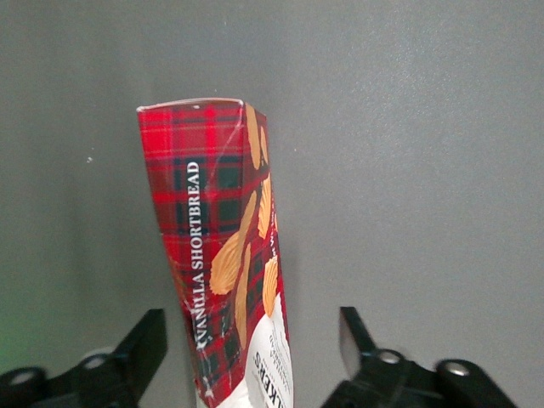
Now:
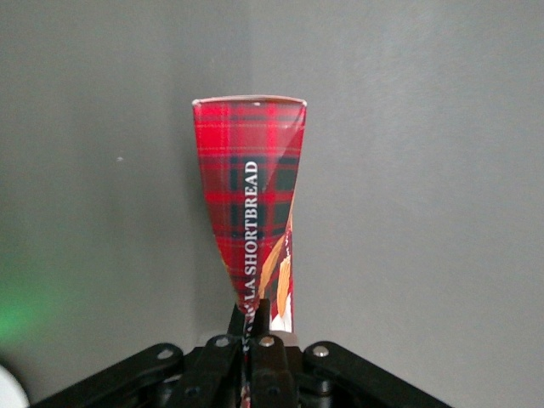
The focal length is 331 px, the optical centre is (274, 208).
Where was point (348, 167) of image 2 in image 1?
[408, 173]
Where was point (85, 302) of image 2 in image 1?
[34, 360]
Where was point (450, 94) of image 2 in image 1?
out of view
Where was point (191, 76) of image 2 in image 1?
[194, 44]
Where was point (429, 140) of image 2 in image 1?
[520, 137]
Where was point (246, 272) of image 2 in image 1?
moved
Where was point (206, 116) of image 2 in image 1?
moved
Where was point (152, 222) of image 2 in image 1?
[134, 248]
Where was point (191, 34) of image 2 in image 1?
out of view
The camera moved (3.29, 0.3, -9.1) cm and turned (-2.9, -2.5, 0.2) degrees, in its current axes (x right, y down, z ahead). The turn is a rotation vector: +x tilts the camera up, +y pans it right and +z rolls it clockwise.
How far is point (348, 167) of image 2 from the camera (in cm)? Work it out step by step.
Same point in image 1: (408, 173)
Lens distortion: small
Corrected for the turn = (408, 173) rotated by (2.9, 2.5, -0.2) degrees = (426, 155)
Shift in x = 426 − 348 = 78 px
Pixels from centre = 426 − 274 = 152 px
Depth = (focal length × move right − pixels from centre × move ahead) ÷ shift = (331 × 3.29 − 152 × (-9.1)) ÷ 78 = (1088.99 − (-1383.2)) ÷ 78 = 2472.19 ÷ 78 = 31.7 cm
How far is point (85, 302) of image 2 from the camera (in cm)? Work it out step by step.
Same point in image 1: (34, 360)
Lens distortion: small
Corrected for the turn = (34, 360) rotated by (2.9, 2.5, -0.2) degrees = (61, 337)
Shift in y = 337 − 302 = 35 px
Pixels from centre = 337 − 208 = 129 px
Depth = (focal length × move down − pixels from centre × move ahead) ÷ shift = (331 × 0.3 − 129 × (-9.1)) ÷ 35 = (99.3 − (-1173.9)) ÷ 35 = 1273.2 ÷ 35 = 36.4 cm
